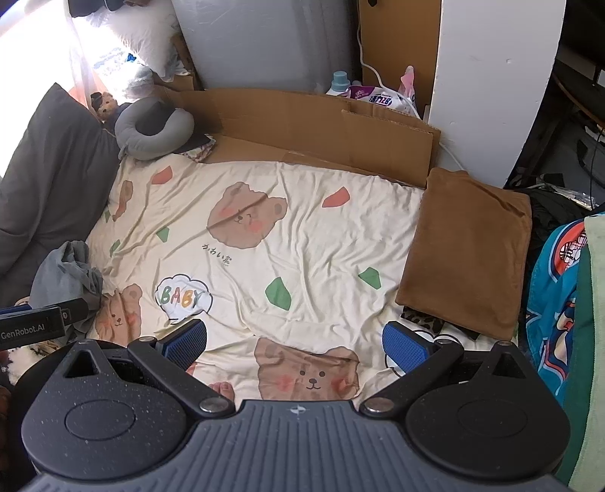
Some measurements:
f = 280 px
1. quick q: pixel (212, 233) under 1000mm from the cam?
Yes
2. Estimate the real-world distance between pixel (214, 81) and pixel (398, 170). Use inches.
25.4in
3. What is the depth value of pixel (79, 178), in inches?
27.9in
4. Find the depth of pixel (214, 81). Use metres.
0.776m
